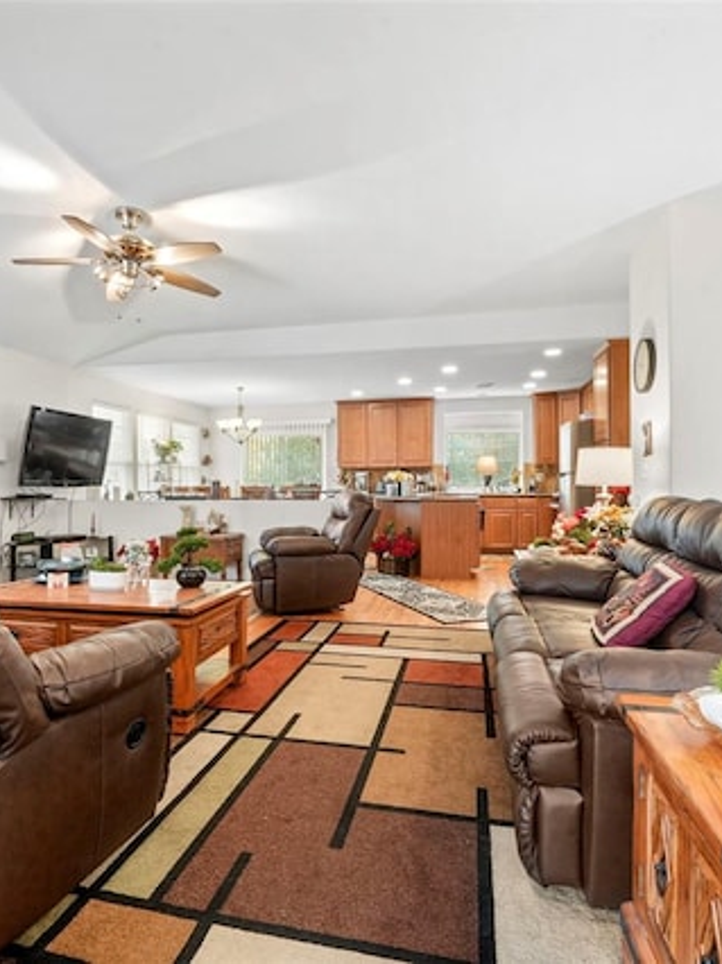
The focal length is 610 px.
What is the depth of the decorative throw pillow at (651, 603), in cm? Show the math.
Opposite edges: (600, 646), (684, 565)
True span ~ 41.9 cm
Apparent span = sqrt((684 - 600)**2 + (646 - 565)**2) = 117 px
Depth = focal length * true span / apparent span = 610 * 41.9 / 117 = 218.5 cm
